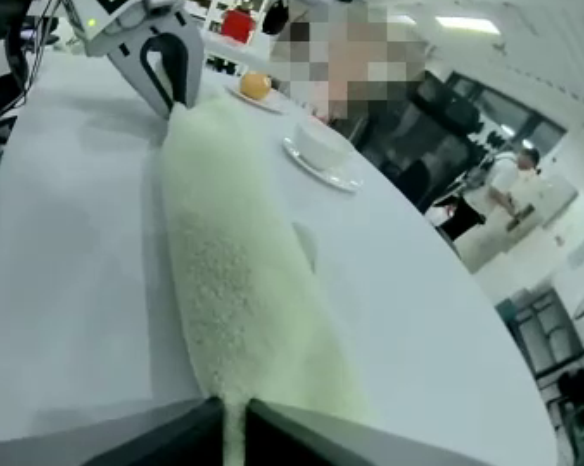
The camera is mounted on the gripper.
1. How far apart are the point at x=427, y=195 and the point at x=301, y=109 in real space, point to point?
About 76.5 cm apart.
2. Compute the depth of the point at x=130, y=133 in camera coordinates.
It's roughly 27.2 cm from the lens.
3. Is the point at x=301, y=109 further back in the scene than the point at x=374, y=347? Return a boolean.
true
4. i need the depth for the point at x=417, y=311
Around 29.8 cm.
5. Next: depth of the point at x=427, y=195 minus depth of the point at x=317, y=263.
Around 93.1 cm, I think.
6. Report the depth value at the point at x=457, y=411.
21.9 cm.
7. I'd like to know the distance between the point at x=457, y=411 and the point at x=130, y=133.
My estimate is 47.8 cm.
8. distance from the point at x=417, y=311 to the point at x=374, y=347?
Around 10.8 cm.
